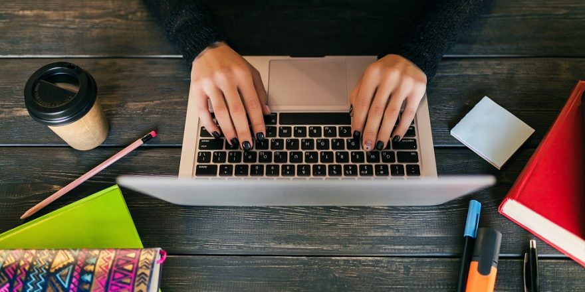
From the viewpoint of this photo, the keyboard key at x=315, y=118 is 61.6 cm away.
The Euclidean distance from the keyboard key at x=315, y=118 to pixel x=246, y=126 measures 8.3 cm.
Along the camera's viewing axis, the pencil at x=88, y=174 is 60.0 cm out.
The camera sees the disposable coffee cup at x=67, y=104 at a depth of 55.3 cm.
